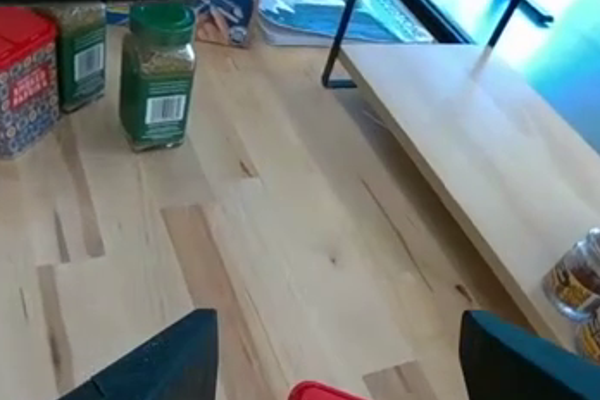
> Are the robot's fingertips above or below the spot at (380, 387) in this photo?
above
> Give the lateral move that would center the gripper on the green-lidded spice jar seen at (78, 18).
16.0 centimeters left
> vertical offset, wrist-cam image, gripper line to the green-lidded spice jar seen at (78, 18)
6.3 centimeters up
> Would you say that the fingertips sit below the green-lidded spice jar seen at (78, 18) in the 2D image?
yes
